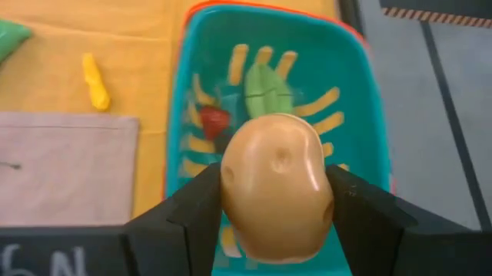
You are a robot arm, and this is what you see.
Input: From the camera, how far is the tan potato @ column 277, row 184? A rough figure will do. Write numbers in words.
Output: nine centimetres
